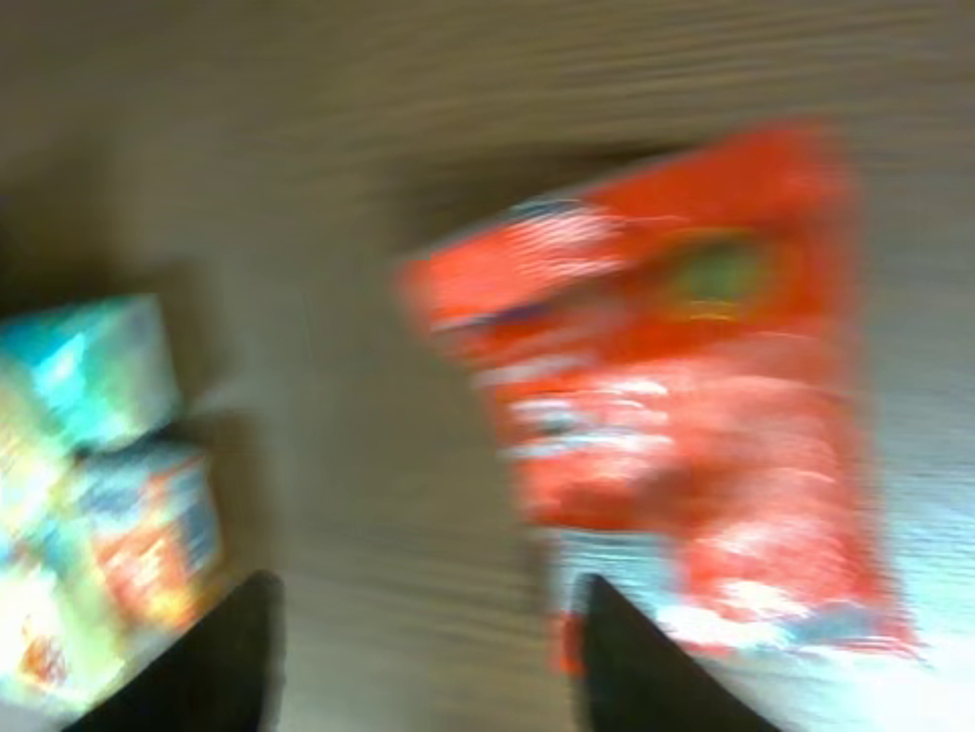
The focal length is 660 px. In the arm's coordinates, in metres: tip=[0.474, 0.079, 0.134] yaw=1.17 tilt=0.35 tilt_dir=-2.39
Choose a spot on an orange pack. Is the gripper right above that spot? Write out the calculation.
Orange pack: pixel (636, 308)
Spot straight below the gripper: (543, 381)
Error right in the picture ~ 0.024 m
Error up in the picture ~ 0.024 m
Picture right, in the arm's axes = (cos(yaw), sin(yaw)) = (cos(1.17), sin(1.17)) = (0.390, 0.921)
Picture up, in the arm's axes = (-sin(yaw), cos(yaw)) = (-0.921, 0.390)
Move = error right * picture right + error up * picture up = 0.024 * (0.390, 0.921) + 0.024 * (-0.921, 0.390) = (-0.013, 0.031) m
New position = tip + move = (0.474, 0.079) + (-0.013, 0.031) = (0.461, 0.110) m
Distance to move = sqrt((-0.013)**2 + 0.031**2) = 0.034 m
Lined up (within 0.02 m)? 0.034 >= 0.02, so no
